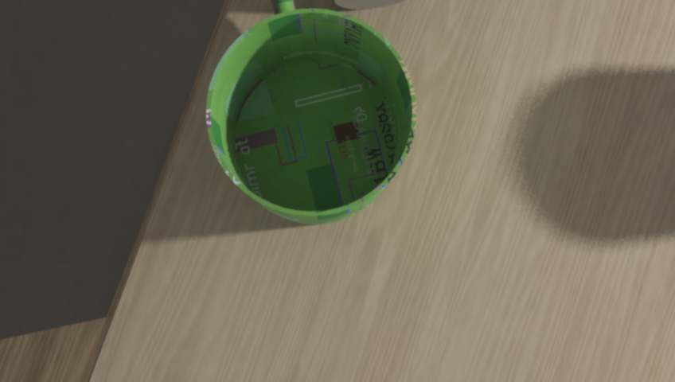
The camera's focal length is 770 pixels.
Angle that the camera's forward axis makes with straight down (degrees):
6
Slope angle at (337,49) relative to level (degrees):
89
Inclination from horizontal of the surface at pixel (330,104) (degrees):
0
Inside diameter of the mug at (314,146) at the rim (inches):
3.5
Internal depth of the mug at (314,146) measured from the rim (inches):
3.0
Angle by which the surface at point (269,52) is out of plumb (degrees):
1
